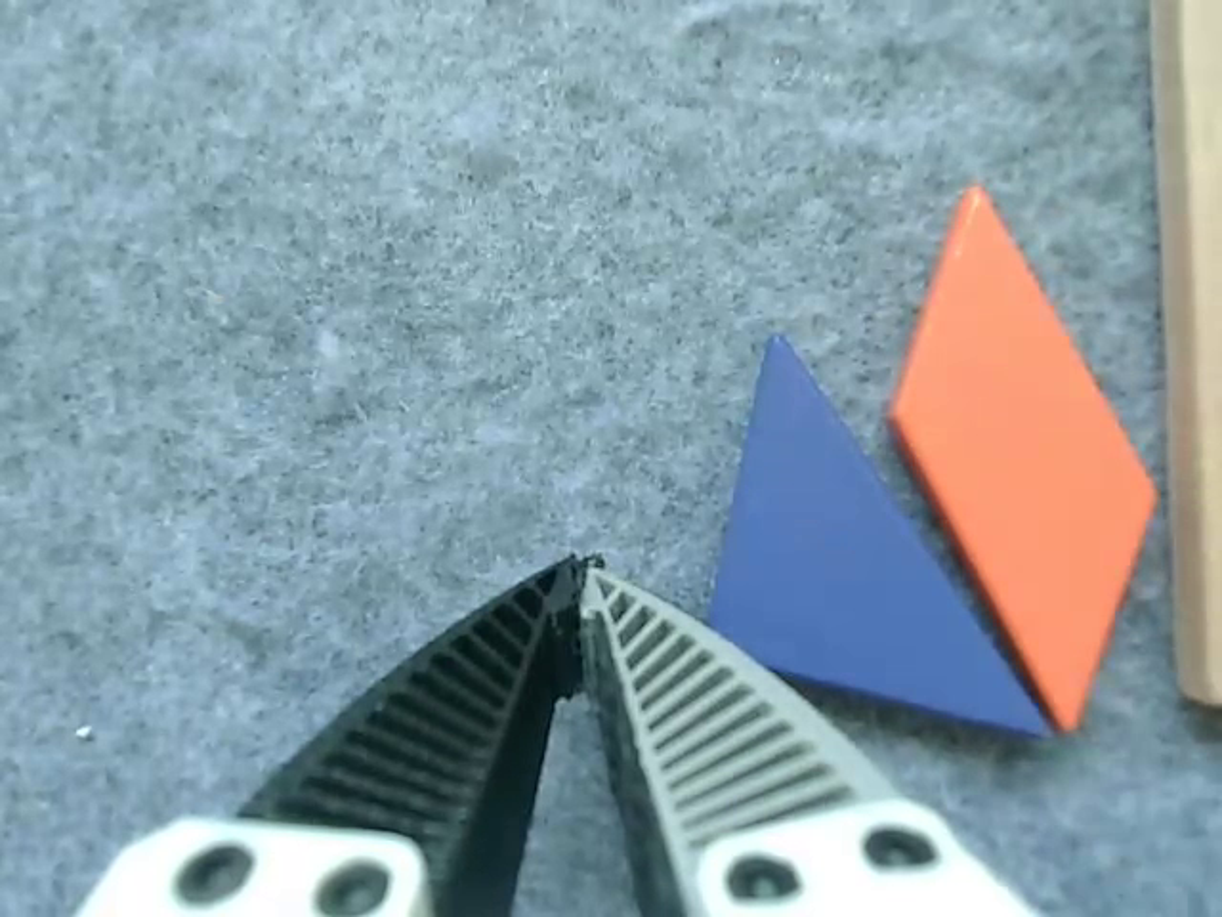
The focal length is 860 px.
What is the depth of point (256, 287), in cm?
14.1
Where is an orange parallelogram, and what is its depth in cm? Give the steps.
Position in the image: (1024, 459)
Endpoints: (936, 506), (1110, 409)
Size in pixels = sqrt((1110 - 936)^2 + (506 - 409)^2) = 199 px
Actual size: about 2.5 cm
Depth = focal length * actual size / size in pixels = 860 * 2.5 / 199 = 10.8 cm
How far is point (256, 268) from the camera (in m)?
0.14
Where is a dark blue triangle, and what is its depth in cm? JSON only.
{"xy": [833, 593], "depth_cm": 11.7}
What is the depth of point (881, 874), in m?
0.07
